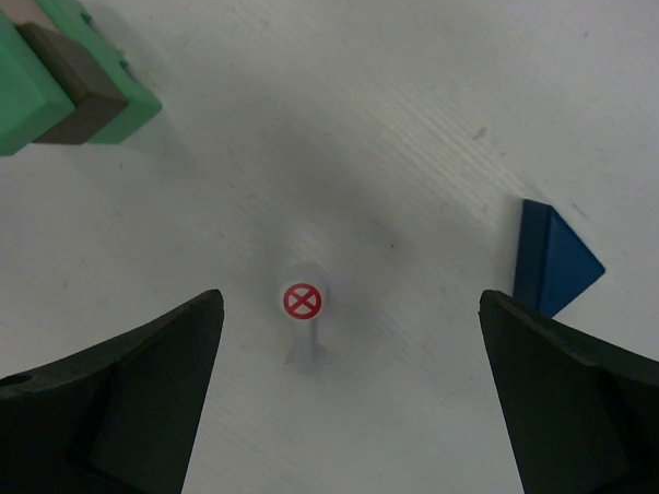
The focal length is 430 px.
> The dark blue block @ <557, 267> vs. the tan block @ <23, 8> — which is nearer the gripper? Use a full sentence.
Comparing distances from the fingertips to the dark blue block @ <557, 267> and to the tan block @ <23, 8>, the shorter one belongs to the dark blue block.
